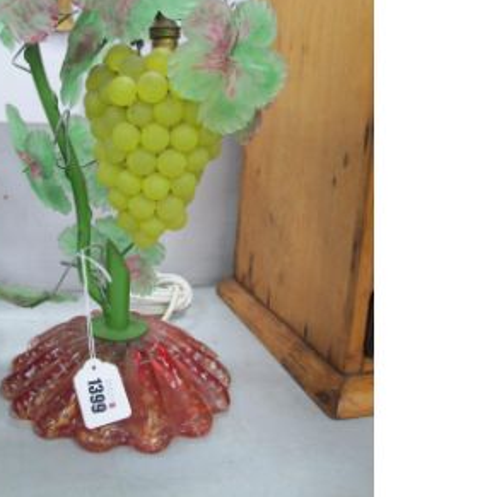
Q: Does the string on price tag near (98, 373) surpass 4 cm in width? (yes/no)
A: No.
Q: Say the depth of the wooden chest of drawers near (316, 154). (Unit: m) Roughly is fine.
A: 0.68 m.
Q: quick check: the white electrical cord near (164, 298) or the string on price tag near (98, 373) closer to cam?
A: The string on price tag.
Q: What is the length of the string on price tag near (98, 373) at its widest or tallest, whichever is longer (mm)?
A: 120 mm.
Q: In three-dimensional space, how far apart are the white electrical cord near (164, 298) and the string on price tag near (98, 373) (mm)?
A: 236 mm.
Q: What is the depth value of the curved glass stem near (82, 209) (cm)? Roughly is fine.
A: 61 cm.
